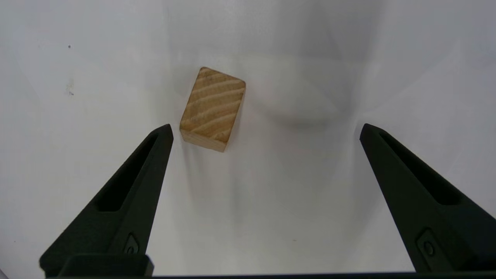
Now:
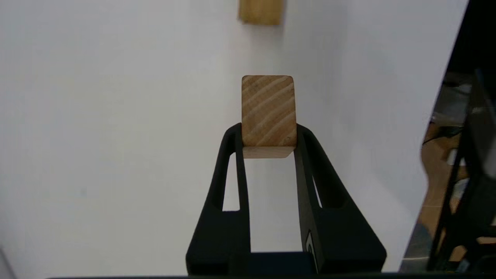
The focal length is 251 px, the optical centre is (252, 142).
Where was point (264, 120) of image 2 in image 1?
moved
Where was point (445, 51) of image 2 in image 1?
out of view
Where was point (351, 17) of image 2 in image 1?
out of view
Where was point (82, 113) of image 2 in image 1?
out of view
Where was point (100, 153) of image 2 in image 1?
out of view
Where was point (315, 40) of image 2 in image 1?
out of view
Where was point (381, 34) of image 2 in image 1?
out of view
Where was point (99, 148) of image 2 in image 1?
out of view
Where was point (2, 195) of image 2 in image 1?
out of view
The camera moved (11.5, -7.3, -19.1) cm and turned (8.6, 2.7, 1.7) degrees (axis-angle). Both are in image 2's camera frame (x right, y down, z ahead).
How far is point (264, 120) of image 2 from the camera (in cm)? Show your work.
Same point in image 1: it moved, so can't triangulate
Estimated depth ≈ 11.2 cm
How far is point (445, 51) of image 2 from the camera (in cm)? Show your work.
Same point in image 1: out of view, so can't triangulate
Estimated depth ≈ 24.5 cm
